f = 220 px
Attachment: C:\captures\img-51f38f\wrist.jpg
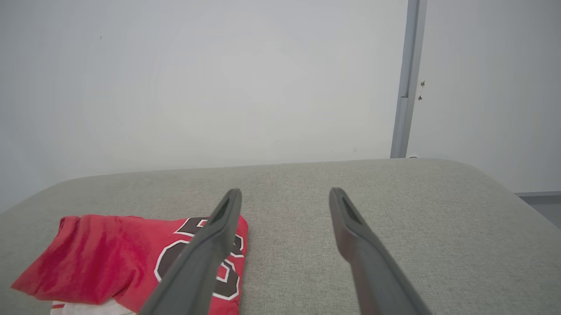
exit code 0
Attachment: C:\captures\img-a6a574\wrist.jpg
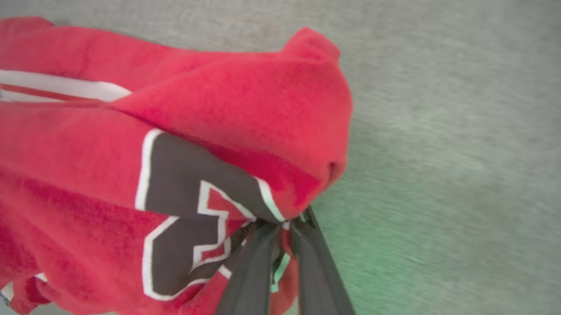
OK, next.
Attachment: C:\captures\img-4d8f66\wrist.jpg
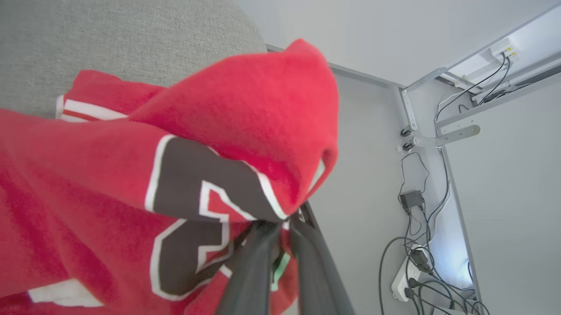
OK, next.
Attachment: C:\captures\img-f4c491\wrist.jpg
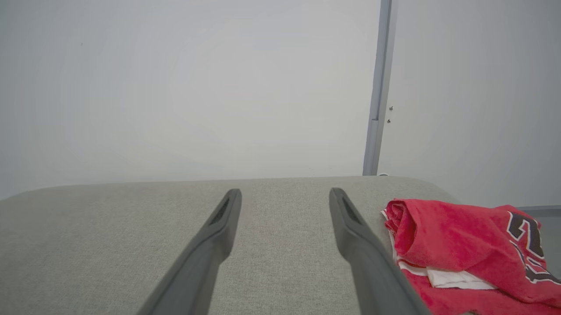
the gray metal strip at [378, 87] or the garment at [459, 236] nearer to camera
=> garment
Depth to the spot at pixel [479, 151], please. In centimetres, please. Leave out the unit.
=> 66.7
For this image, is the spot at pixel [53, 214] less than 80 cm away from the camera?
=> yes
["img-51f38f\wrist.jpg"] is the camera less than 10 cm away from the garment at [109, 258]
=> no
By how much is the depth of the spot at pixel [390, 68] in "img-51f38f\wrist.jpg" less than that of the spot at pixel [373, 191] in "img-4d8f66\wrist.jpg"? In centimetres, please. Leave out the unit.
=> 21.4
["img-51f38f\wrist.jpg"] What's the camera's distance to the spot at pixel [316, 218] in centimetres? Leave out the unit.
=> 30.1
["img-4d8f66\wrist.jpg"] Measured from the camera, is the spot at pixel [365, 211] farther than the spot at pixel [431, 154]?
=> no
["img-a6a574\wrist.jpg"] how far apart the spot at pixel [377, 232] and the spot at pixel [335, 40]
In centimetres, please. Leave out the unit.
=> 10.1
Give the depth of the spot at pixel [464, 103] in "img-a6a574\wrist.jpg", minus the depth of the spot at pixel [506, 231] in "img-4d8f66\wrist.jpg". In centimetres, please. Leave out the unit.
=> -54.4
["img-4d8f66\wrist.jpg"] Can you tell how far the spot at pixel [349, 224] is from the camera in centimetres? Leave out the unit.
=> 68.0
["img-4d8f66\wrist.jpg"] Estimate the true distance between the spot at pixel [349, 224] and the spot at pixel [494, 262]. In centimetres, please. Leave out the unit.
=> 50.1
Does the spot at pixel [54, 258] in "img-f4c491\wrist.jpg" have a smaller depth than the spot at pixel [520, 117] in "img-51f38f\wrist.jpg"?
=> yes
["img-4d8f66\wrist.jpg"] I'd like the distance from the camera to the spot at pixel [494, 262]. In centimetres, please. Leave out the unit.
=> 66.9
